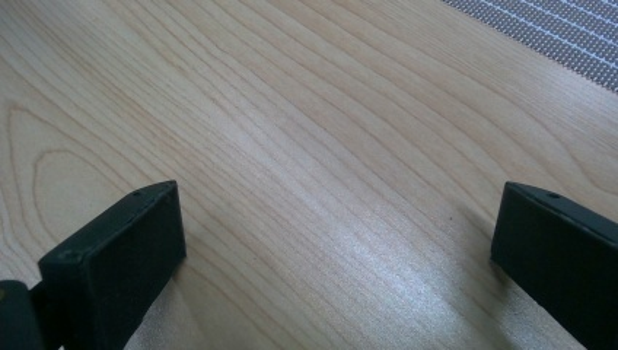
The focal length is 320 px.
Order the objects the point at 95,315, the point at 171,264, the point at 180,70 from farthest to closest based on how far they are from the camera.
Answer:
the point at 180,70 → the point at 171,264 → the point at 95,315

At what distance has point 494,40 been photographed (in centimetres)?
13.5

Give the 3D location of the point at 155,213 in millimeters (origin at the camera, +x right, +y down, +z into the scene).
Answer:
(-34, 9, 71)

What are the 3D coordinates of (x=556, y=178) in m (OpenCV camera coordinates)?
(0.084, 0.002, 0.106)

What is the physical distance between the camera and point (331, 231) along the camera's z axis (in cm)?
9.8

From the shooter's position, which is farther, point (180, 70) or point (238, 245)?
point (180, 70)

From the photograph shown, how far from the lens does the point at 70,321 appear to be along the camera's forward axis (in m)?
0.054

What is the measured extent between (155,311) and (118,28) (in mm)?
122

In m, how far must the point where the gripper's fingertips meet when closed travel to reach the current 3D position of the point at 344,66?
0.053

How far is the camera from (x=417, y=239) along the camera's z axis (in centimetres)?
9.7

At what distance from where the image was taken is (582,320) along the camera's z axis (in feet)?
0.198

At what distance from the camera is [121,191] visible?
0.341 ft

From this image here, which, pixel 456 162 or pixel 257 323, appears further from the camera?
pixel 456 162

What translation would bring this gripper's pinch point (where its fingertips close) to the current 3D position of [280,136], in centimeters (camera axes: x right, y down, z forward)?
(-1.9, -2.0, 0.1)

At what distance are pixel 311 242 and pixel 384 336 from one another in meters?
0.032

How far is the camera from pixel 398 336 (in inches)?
3.34

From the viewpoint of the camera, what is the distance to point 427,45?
13.4 cm

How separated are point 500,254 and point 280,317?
64mm

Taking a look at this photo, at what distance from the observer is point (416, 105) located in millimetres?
120

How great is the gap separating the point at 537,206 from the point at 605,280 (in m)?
0.018

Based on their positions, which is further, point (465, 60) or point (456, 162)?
point (465, 60)

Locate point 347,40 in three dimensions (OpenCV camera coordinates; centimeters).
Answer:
(1.7, -5.8, 13.6)

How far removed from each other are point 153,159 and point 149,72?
0.042 metres

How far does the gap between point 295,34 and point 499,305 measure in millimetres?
124

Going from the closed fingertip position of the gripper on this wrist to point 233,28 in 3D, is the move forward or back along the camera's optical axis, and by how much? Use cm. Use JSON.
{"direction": "forward", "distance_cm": 2.7}

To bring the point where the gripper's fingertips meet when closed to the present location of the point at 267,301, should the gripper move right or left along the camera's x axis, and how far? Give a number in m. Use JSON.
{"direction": "left", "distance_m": 0.020}

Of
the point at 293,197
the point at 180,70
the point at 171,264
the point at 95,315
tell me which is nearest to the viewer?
the point at 95,315
